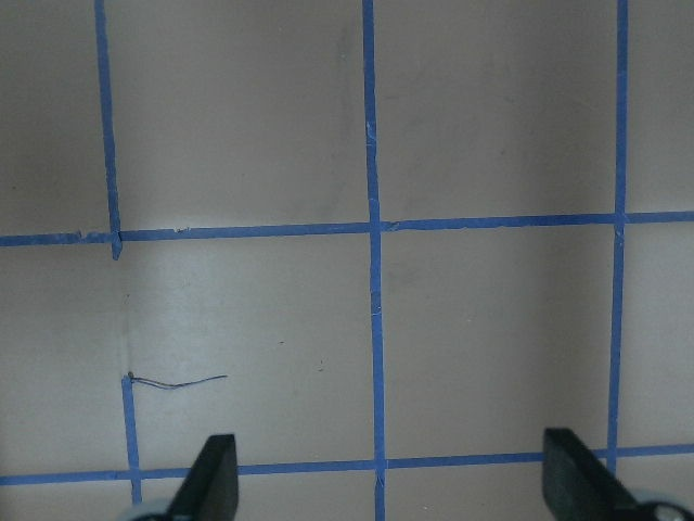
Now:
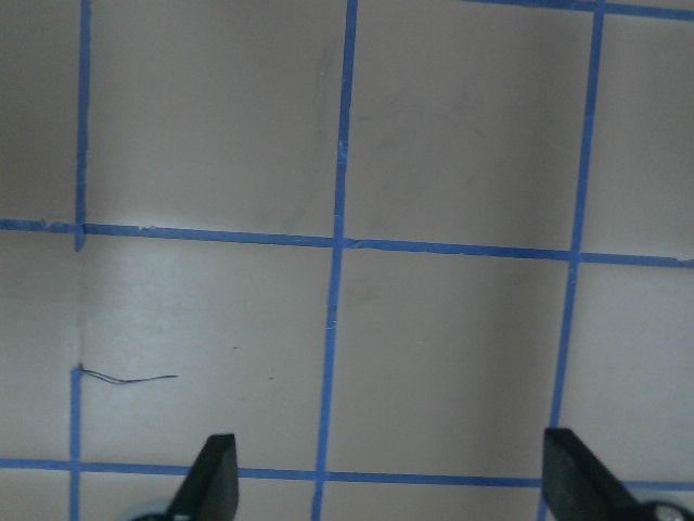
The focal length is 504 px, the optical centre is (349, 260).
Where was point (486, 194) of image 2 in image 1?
[522, 162]
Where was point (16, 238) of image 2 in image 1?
[55, 253]
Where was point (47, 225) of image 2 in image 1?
[83, 236]
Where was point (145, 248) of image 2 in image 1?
[183, 250]
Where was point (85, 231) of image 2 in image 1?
[121, 239]
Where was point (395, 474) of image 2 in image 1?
[454, 456]
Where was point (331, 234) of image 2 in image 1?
[367, 219]
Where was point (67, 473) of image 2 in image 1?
[128, 482]
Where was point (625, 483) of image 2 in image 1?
[691, 446]
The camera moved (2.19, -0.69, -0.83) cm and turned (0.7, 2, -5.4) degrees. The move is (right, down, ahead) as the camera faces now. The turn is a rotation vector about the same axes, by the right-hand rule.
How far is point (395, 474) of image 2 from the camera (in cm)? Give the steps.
In image 1: (454, 456)
Lens distortion: small
With the camera's turn undone = (454, 456) rotated by (-0.7, -2, 5.4) degrees = (417, 470)
Shift in x = 417 - 395 = 22 px
Pixels from centre = 417 - 349 = 68 px
Depth = (focal length * move right - pixels from centre * move ahead) / shift = (504 * 2.19 - 68 * (-0.83)) / 22 = (1103.76 - (-56.44)) / 22 = 1160.2 / 22 = 52.7 cm
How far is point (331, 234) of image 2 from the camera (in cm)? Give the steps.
In image 1: (367, 219)
Lens distortion: small
With the camera's turn undone = (367, 219) rotated by (-0.7, -2, 5.4) degrees = (353, 226)
Shift in x = 353 - 331 = 22 px
Pixels from centre = 353 - 349 = 4 px
Depth = (focal length * move right - pixels from centre * move ahead) / shift = (504 * 2.19 - 4 * (-0.83)) / 22 = (1103.76 - (-3.32)) / 22 = 1107.08 / 22 = 50.3 cm
